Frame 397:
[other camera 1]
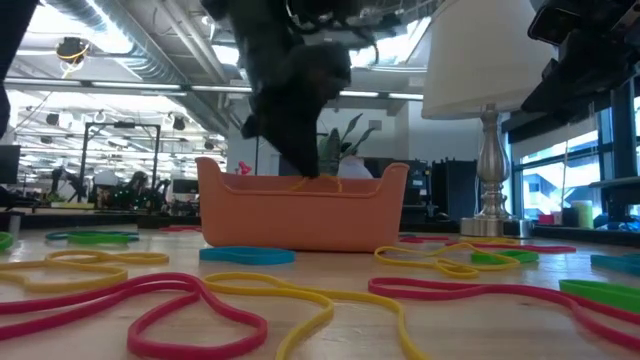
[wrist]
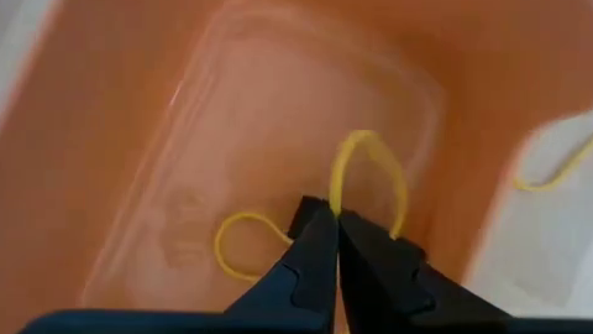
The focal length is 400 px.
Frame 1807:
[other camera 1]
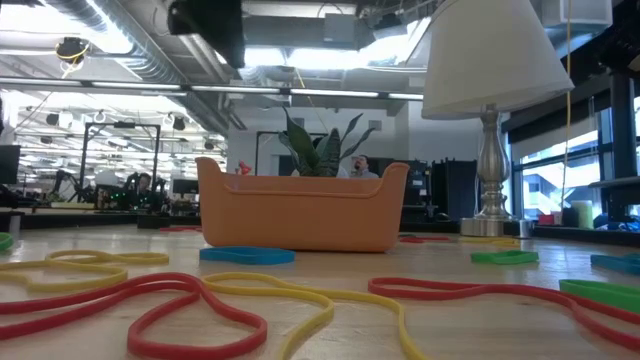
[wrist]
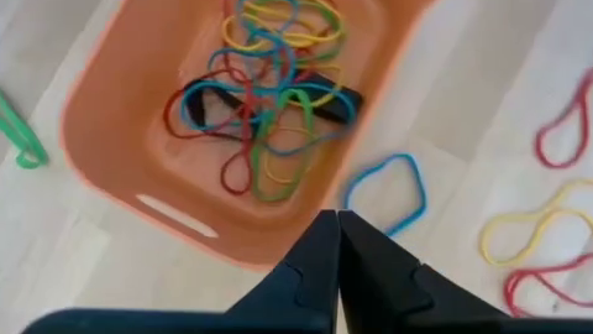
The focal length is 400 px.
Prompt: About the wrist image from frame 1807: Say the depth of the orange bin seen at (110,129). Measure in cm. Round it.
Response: Roughly 23 centimeters

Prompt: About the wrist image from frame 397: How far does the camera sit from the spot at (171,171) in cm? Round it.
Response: Roughly 17 centimeters

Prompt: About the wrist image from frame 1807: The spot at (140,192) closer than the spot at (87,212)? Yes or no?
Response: Yes

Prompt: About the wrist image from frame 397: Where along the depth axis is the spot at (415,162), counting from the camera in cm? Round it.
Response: Roughly 18 centimeters

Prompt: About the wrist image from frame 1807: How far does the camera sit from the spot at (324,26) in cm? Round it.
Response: Roughly 27 centimeters

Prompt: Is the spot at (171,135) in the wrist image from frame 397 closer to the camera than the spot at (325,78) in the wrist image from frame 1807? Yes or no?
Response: Yes

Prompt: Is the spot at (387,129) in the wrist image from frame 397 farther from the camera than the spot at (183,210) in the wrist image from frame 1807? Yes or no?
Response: No

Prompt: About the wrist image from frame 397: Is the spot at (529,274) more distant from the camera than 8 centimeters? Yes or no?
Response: Yes

